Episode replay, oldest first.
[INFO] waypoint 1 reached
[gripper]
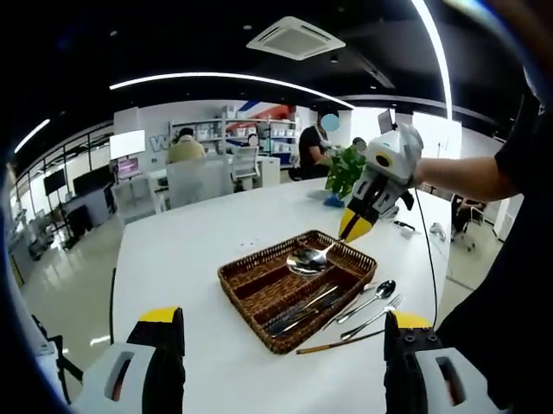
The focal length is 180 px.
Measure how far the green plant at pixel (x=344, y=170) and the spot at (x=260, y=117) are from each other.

roughly 4.683 m

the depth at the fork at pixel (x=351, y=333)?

roughly 0.314 m

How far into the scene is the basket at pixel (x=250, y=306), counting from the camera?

roughly 0.376 m

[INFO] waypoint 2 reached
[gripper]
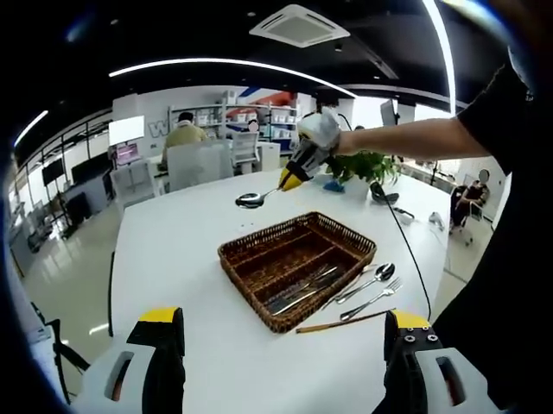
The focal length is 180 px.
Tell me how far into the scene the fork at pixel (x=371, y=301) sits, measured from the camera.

roughly 0.355 m

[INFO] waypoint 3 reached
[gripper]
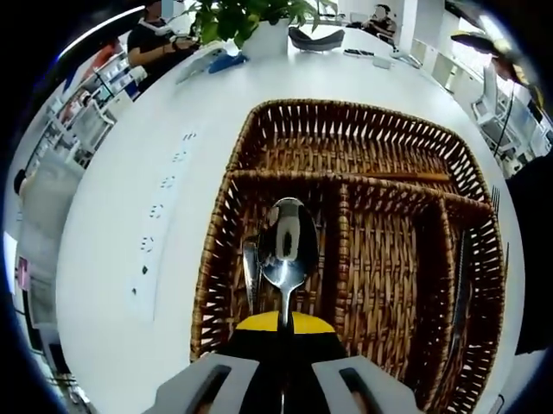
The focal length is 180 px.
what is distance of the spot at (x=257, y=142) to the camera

roughly 0.172 m

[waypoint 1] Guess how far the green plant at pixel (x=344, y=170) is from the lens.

roughly 0.804 m

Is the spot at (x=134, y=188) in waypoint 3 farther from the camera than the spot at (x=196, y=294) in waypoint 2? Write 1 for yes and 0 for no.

0

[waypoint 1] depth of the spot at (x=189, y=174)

roughly 1.084 m

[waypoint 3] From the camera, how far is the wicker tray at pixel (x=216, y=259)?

roughly 0.114 m

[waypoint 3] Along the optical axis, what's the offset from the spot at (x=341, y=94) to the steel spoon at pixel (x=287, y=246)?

roughly -0.126 m

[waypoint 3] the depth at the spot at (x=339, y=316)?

roughly 0.092 m

